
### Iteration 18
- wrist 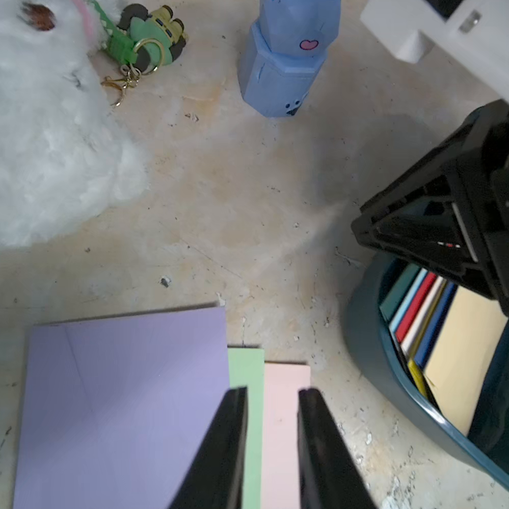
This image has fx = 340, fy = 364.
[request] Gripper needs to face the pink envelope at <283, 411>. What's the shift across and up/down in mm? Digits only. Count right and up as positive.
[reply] (4, -118)

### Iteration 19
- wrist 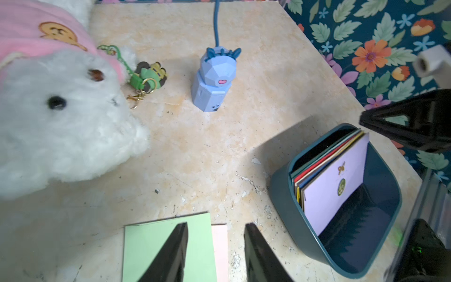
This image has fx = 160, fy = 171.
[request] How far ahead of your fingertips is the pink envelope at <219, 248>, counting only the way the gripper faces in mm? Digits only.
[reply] 72
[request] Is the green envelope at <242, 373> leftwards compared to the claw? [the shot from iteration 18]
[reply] Yes
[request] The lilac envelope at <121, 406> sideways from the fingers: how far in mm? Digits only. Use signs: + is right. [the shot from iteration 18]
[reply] -89
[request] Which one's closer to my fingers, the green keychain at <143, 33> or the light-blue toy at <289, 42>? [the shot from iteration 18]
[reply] light-blue toy
